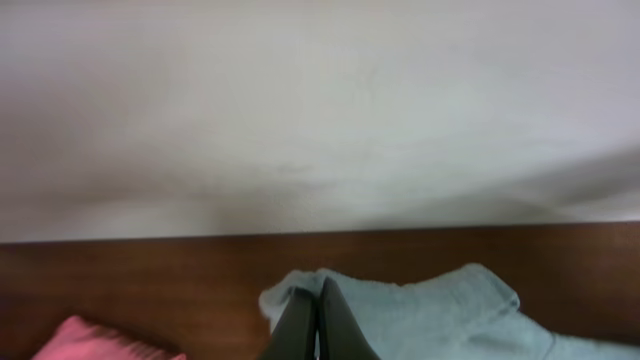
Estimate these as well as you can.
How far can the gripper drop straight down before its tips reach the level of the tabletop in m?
0.36 meters
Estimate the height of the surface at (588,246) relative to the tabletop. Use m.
0.00 meters
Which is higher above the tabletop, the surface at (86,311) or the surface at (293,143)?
The surface at (293,143)
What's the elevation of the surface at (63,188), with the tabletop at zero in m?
0.15 meters
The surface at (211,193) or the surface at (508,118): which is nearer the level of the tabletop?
The surface at (211,193)
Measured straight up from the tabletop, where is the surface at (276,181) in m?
0.15 meters
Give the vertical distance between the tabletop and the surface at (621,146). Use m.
0.19 meters
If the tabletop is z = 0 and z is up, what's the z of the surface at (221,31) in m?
0.33 meters
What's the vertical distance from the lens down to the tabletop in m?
0.46 meters
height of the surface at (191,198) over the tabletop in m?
0.11 meters
